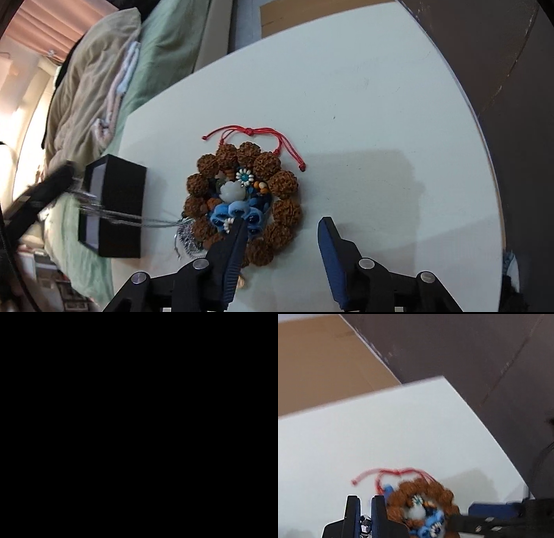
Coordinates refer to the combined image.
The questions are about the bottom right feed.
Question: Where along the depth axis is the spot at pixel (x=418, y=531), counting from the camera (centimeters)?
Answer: Approx. 22cm.

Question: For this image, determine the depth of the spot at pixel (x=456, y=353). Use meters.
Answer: Approx. 0.80m.

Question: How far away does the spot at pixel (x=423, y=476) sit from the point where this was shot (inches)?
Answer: Approx. 11in.

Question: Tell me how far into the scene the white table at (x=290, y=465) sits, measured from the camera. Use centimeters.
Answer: Approx. 23cm.

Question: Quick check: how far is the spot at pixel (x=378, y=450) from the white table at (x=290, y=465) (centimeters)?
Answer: Approx. 10cm.

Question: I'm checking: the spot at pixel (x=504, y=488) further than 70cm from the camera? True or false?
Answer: False.

